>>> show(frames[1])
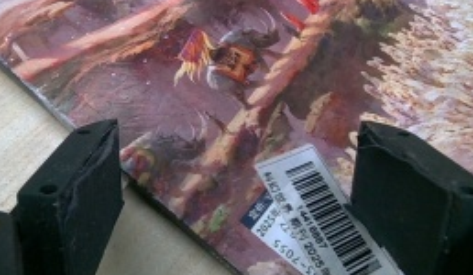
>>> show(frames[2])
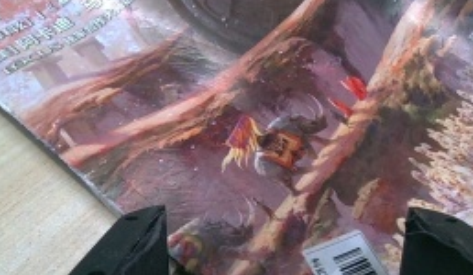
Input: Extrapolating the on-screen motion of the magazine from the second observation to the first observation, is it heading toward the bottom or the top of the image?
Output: the top
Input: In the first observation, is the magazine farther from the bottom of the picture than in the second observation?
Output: yes
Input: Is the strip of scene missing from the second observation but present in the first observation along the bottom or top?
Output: bottom
